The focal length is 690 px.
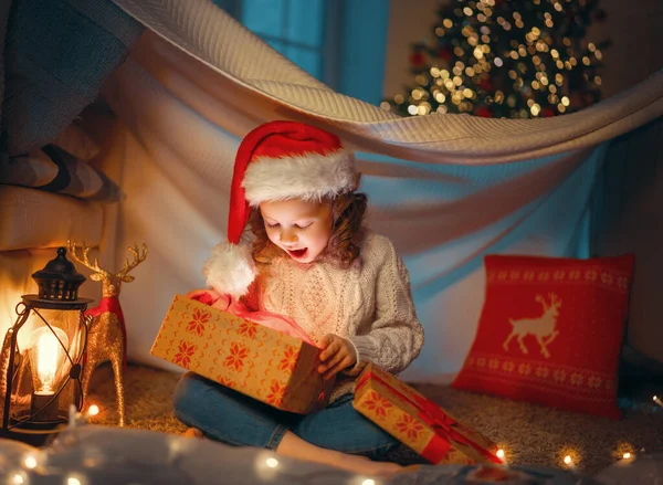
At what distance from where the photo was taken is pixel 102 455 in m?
0.74

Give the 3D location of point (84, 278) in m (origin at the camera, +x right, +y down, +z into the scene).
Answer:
(-0.42, 0.06, 1.18)

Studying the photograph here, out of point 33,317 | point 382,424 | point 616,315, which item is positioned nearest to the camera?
point 382,424

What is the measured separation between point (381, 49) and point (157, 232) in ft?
6.44

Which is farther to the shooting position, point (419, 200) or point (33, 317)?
point (419, 200)

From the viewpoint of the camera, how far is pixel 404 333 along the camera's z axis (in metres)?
1.27

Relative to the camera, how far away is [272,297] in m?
1.31

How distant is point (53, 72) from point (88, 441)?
700mm

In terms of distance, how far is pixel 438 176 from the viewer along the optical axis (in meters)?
1.74

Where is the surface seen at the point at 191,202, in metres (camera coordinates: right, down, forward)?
(-0.35, -0.10, 1.73)

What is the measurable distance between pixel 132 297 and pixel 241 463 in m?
1.14

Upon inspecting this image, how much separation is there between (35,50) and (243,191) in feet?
1.37

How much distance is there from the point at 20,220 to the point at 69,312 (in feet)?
0.75

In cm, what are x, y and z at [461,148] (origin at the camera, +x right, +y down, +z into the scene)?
(28, -20, 147)

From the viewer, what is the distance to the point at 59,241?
4.90 ft

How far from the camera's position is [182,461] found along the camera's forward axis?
0.75 m

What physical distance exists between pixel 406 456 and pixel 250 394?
0.35 metres

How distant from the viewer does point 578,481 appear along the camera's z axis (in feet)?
2.49

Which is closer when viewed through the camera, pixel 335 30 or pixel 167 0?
pixel 167 0

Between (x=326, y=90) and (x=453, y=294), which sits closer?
(x=326, y=90)

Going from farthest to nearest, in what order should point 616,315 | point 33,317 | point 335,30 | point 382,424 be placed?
1. point 335,30
2. point 616,315
3. point 33,317
4. point 382,424

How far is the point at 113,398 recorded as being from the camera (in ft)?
4.75

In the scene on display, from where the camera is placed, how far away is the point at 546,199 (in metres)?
1.95
